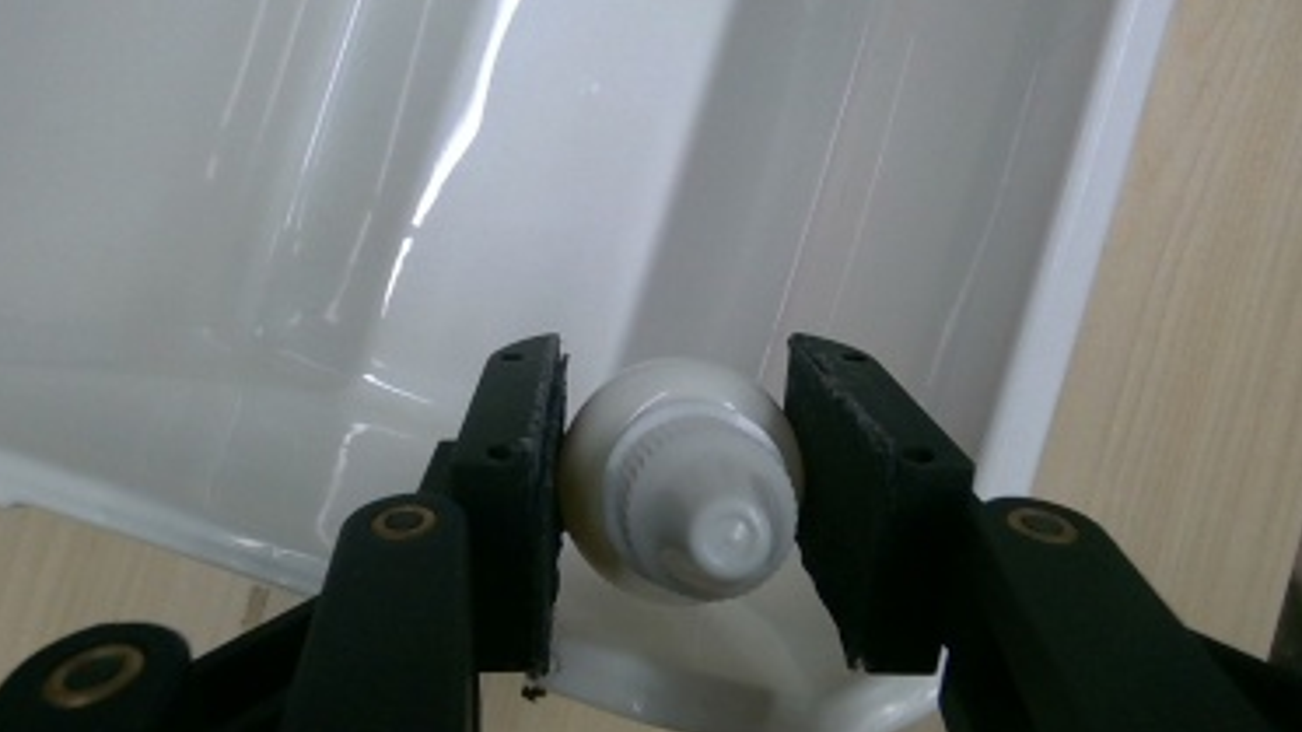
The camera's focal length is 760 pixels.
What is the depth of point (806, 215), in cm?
22.8
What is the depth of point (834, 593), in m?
0.085
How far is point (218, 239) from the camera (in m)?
0.232
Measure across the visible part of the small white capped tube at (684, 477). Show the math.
Real size ~ 3.1 cm
Edge pixels: (684, 358), (684, 604)
Size in pixels = 604 - 358 = 246 px
